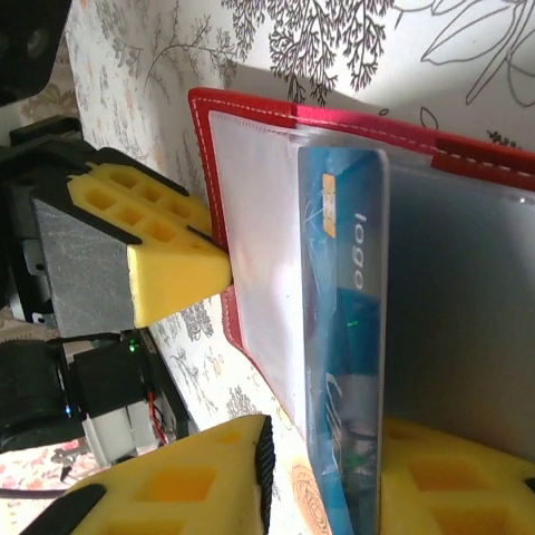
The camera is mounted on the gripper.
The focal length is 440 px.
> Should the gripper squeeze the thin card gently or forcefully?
Gently
> What is the two-direction offset between the gripper axis and the blue card at pixel (x=344, y=334), in inches?
0.2 in to the right, 1.3 in up
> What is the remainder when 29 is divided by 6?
The remainder is 5
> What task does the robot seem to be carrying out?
Handling a card in a wallet
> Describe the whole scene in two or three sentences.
Yellow gripper fingers are close to an open red-edged holder with clear plastic sleeves and a blue card. The holder rests on a white surface with a printed plant pattern. Black robot parts and some wires are visible on the left.
